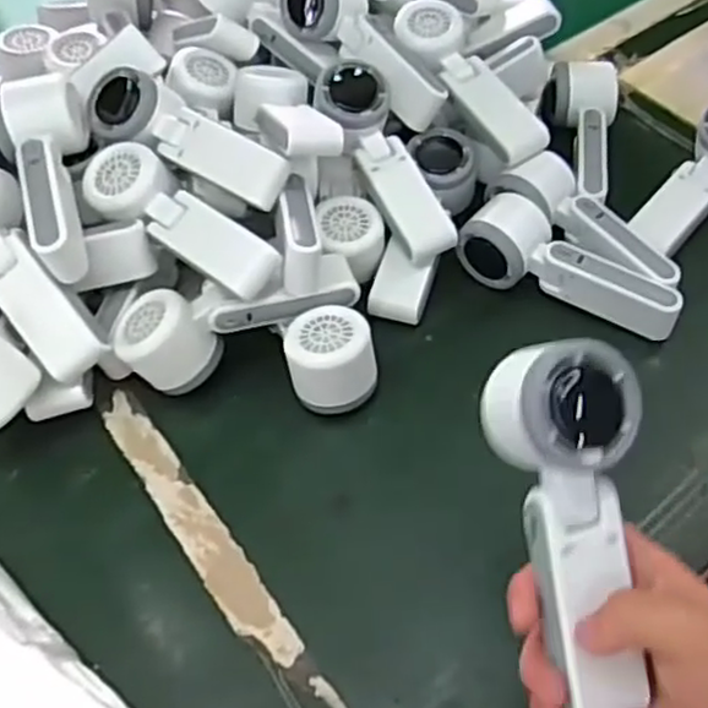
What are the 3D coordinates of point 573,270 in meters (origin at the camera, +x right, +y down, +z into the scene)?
(0.159, -0.061, 0.578)

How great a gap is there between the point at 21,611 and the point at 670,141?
2.022ft

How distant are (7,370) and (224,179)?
0.187m

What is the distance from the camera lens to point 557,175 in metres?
0.628

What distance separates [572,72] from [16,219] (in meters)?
0.456

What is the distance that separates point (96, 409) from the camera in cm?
59.5

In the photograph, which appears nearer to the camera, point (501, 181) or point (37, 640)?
point (37, 640)

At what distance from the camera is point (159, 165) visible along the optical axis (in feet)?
1.941

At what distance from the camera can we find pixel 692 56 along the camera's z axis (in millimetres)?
751

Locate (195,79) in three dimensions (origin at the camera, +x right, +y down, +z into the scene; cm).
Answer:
(-12.8, -22.3, 66.2)

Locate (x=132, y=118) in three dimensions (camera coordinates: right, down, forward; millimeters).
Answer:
(-159, -172, 601)

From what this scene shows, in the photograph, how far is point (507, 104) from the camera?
625mm

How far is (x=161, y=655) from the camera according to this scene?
1.674 feet

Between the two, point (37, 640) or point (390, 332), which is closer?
point (37, 640)

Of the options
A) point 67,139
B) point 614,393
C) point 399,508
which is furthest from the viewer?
point 67,139

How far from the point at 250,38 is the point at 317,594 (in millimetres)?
434

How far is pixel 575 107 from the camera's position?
0.681 meters

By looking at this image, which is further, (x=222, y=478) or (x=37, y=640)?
(x=222, y=478)

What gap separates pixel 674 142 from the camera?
0.707 metres

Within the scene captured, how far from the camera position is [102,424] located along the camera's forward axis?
590mm

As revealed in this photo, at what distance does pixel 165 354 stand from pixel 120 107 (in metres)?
0.188

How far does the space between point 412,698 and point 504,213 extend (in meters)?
0.336

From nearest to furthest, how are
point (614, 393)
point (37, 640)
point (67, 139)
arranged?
point (614, 393), point (37, 640), point (67, 139)
